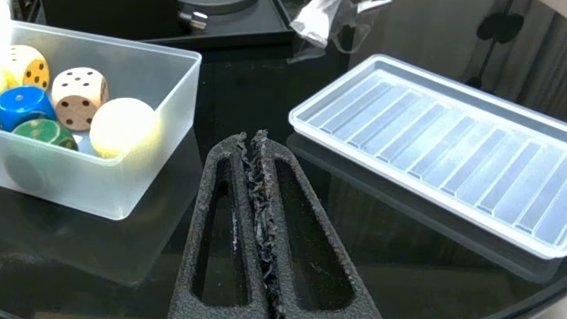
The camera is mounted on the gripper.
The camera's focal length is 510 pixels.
1. How far would I have to move to get from the spot at pixel x=439, y=35 to the tabletop at pixel x=402, y=29 in a straight line?
A. 1.9 inches B. 11.1 inches C. 6.1 inches D. 3.4 inches
A
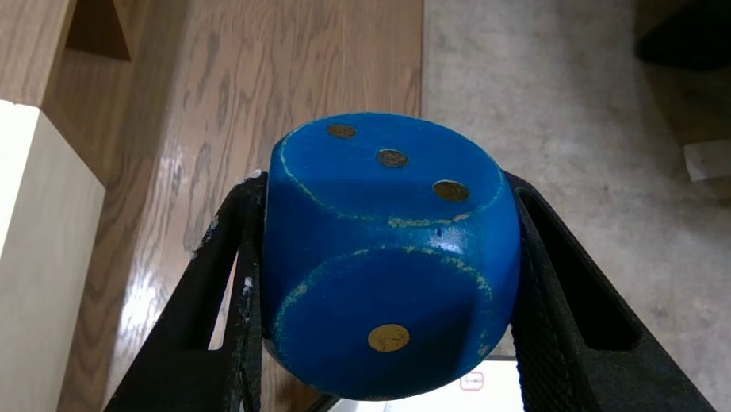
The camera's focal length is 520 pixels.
2. How far would I have to move to get from the spot at pixel x=425, y=32 to the spot at pixel x=679, y=324 in a straight line?
A. 13.7 inches B. 29.1 inches
B
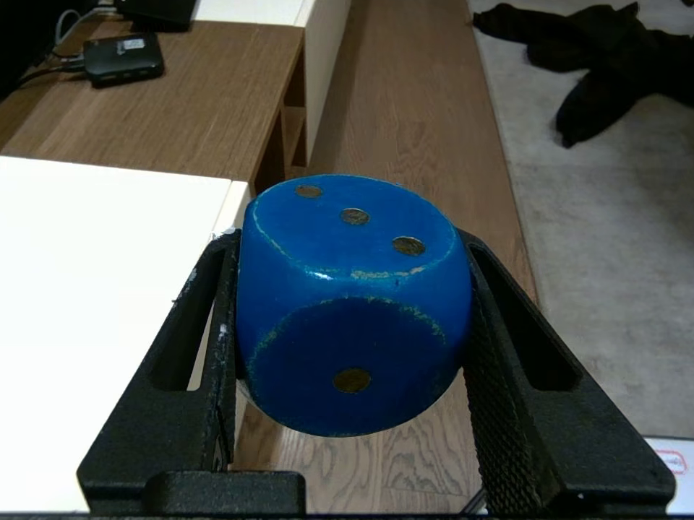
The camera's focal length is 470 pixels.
3. How far would I have to move to get from the spot at pixel x=71, y=425 to the spot at pixel x=243, y=68 in a straight line?
A. 20.4 inches B. 10.8 inches
A
